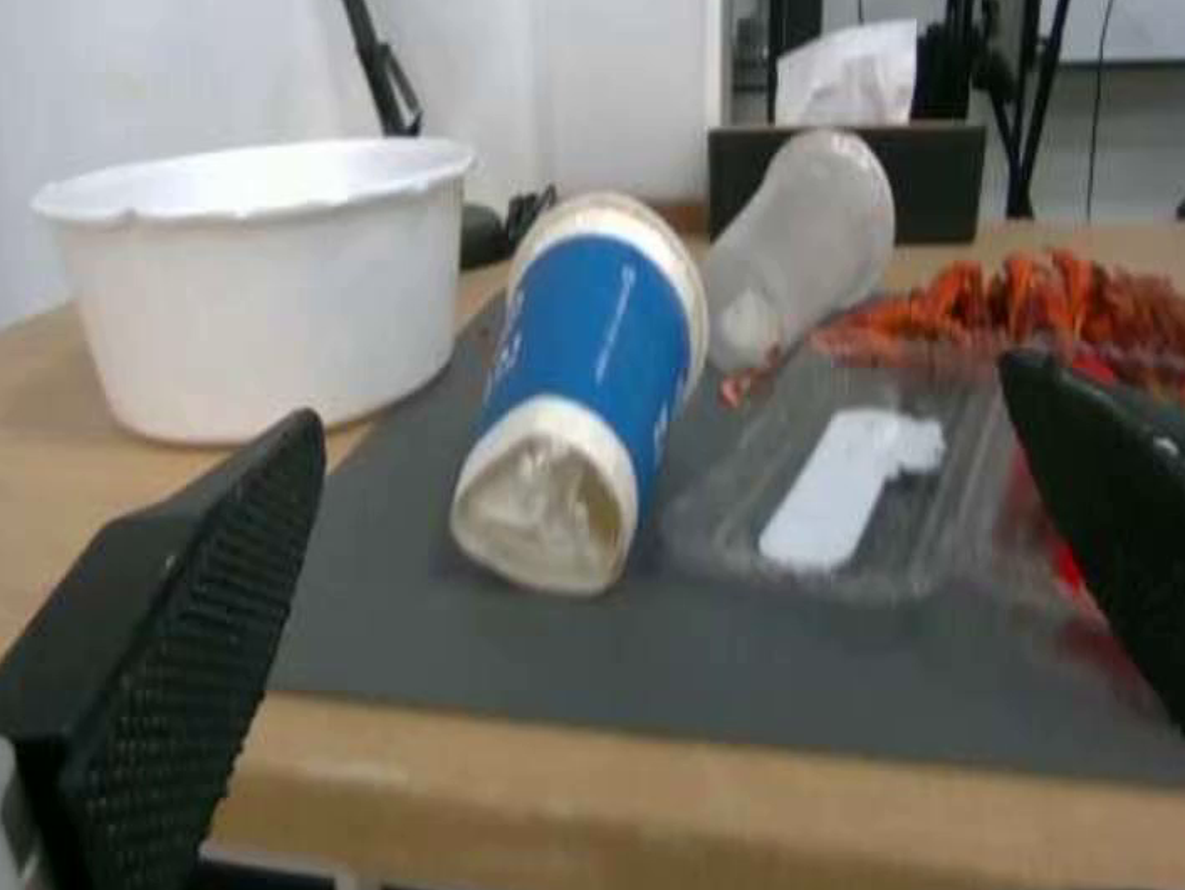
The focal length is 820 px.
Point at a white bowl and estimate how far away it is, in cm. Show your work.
Pixel: (262, 277)
Edges: (79, 317), (458, 264)
Size in the image = sqrt((458 - 79)^2 + (317 - 264)^2) = 383 px
Real size: about 19.0 cm
Distance from the camera = focal length * real size / size in the image = 820 * 19.0 / 383 = 40.7 cm
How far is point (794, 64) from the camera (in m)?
0.761
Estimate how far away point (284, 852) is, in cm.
22.9
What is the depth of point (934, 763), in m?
0.213
